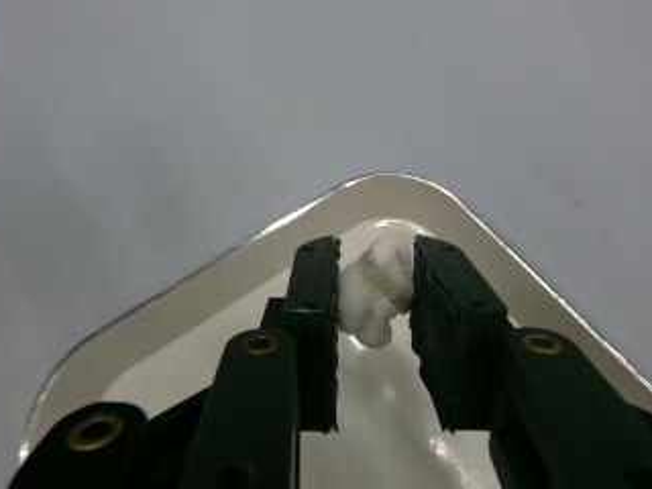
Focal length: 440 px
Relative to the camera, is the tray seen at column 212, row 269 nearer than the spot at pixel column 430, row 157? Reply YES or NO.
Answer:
YES.
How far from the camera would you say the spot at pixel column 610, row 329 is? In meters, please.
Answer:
That's 0.138 m.
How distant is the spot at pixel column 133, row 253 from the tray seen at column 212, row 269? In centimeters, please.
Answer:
It comes to 4.6 cm.
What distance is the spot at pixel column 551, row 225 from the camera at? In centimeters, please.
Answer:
It's about 15.9 cm away.
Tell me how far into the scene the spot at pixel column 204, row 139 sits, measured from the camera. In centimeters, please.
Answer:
About 19.6 cm.
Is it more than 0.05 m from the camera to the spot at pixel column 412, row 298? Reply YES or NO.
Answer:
YES.
